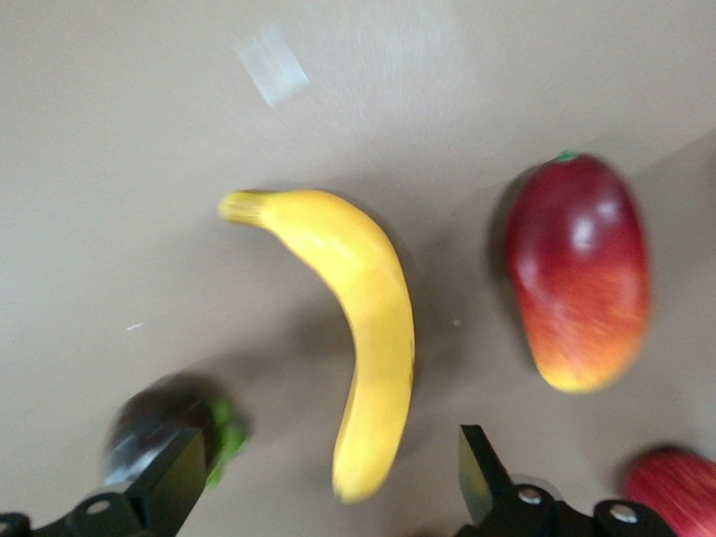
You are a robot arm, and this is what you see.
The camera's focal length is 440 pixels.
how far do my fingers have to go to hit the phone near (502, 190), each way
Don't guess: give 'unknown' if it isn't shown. unknown
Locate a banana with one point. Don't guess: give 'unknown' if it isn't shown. (369, 324)
